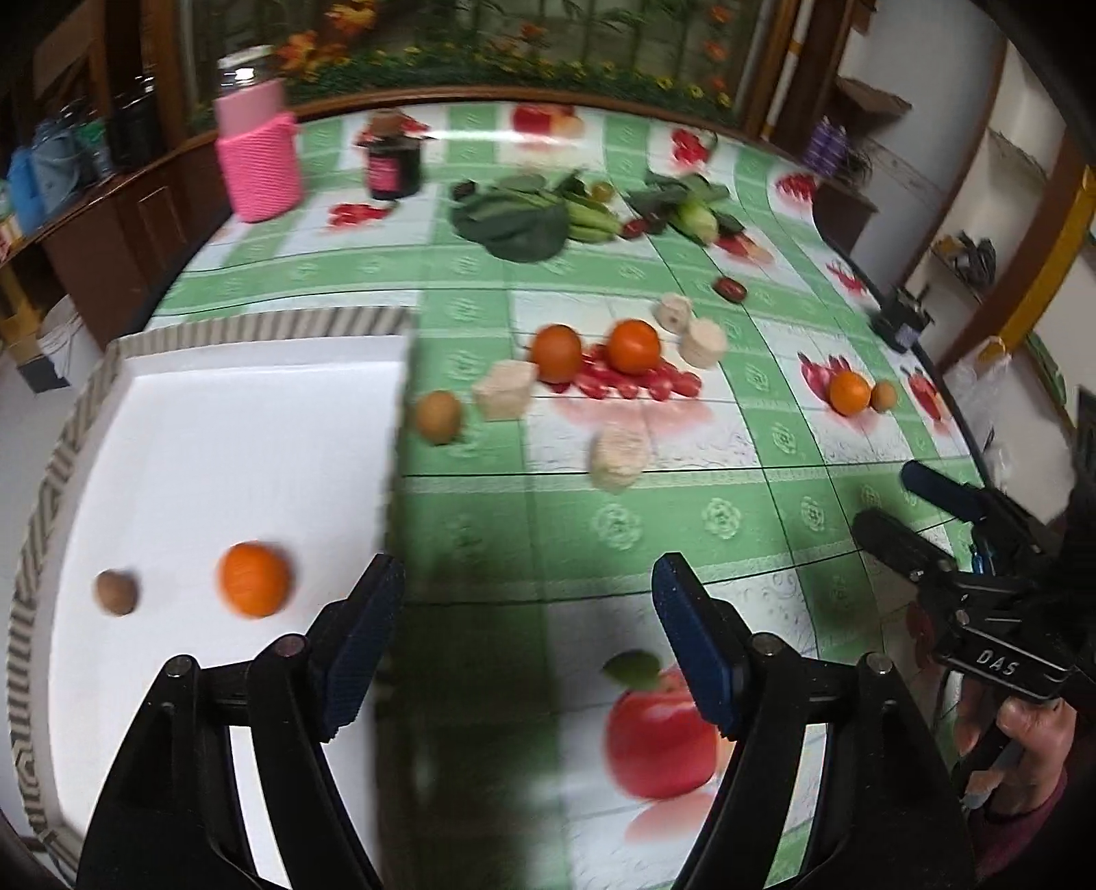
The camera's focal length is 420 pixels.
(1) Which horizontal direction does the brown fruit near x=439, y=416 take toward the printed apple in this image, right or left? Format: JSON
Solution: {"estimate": "right"}
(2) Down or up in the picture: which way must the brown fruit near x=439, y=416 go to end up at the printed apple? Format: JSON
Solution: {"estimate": "down"}
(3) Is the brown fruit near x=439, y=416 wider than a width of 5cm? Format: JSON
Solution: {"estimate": false}
